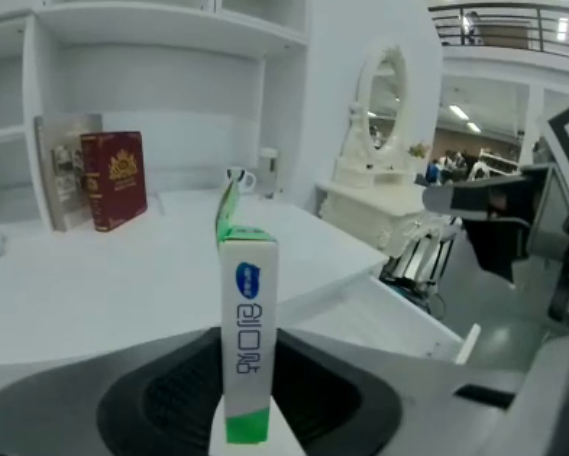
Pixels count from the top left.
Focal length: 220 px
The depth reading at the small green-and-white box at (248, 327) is 87 mm.
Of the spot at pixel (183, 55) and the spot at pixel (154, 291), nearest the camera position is the spot at pixel (154, 291).
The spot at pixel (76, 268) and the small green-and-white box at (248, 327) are 406 mm apart.
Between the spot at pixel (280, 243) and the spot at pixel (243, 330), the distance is 402 mm.
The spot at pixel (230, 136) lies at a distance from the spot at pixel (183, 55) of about 338 mm.
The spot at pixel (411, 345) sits 422 mm from the camera.
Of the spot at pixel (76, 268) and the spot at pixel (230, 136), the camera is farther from the spot at pixel (230, 136).
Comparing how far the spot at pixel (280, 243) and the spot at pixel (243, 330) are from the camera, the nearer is the spot at pixel (243, 330).
